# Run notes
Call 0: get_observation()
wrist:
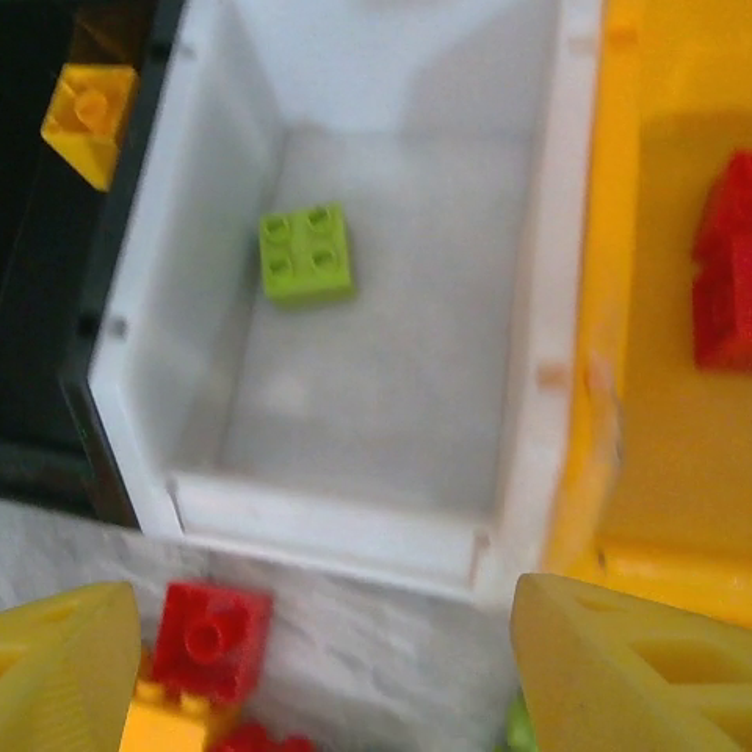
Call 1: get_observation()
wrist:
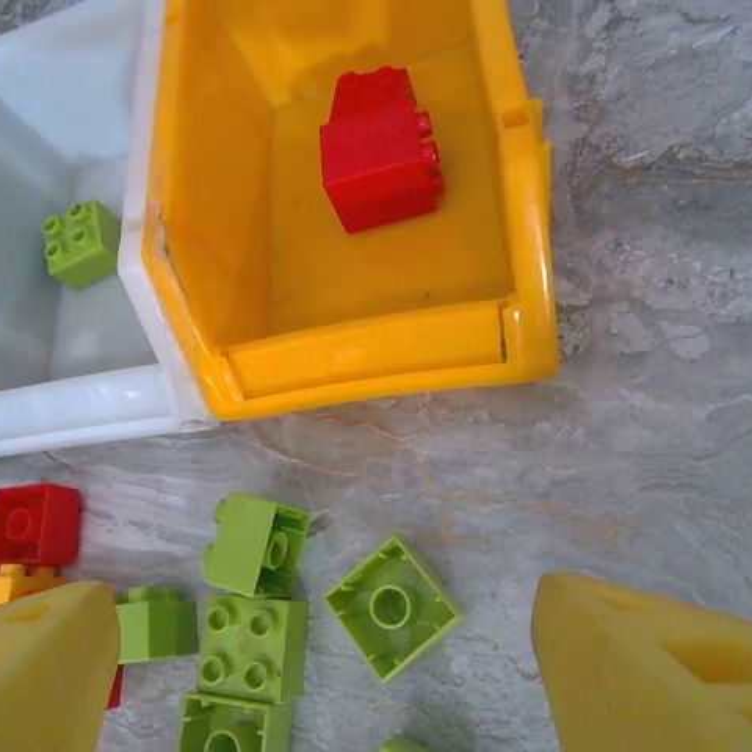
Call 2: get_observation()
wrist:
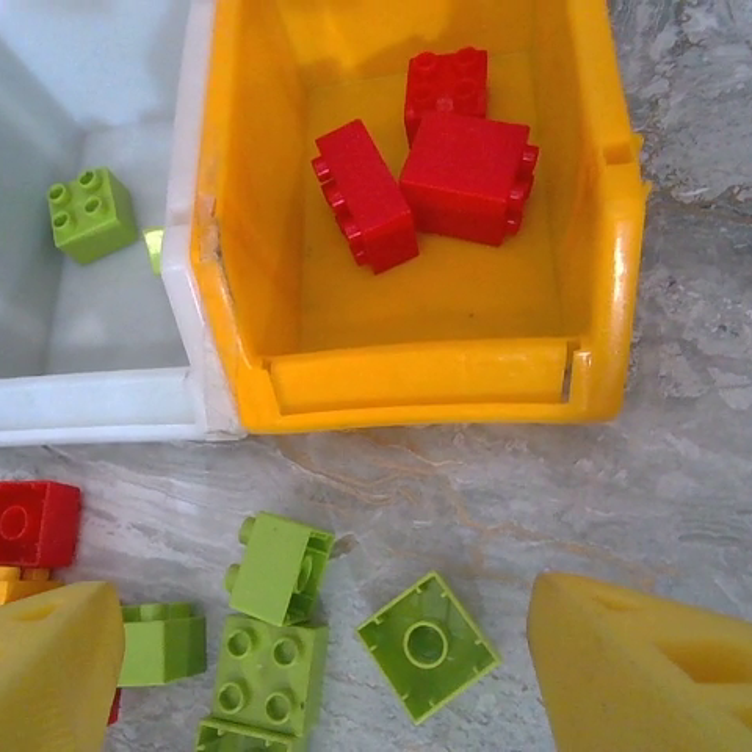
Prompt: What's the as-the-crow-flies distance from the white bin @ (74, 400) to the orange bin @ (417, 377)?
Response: about 12.3 cm

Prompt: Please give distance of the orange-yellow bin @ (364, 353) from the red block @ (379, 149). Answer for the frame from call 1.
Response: about 8.5 cm

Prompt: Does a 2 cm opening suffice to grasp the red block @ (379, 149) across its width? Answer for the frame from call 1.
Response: no

